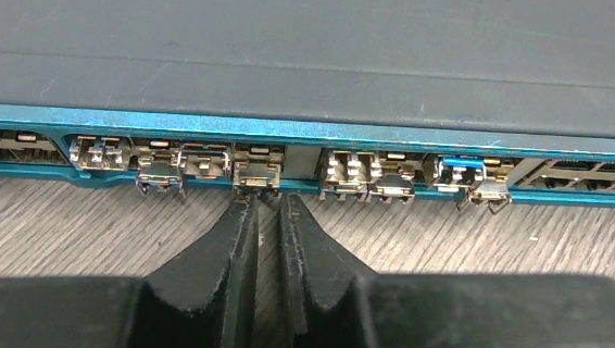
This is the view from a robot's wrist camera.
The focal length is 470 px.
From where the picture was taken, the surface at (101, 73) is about 12.0 centimetres away.
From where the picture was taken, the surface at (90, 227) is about 14.4 centimetres away.
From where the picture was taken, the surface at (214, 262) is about 8.8 centimetres away.
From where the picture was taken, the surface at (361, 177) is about 12.5 centimetres away.
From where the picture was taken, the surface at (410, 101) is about 12.4 centimetres away.
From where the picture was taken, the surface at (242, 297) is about 9.8 centimetres away.
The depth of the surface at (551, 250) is 15.9 centimetres.
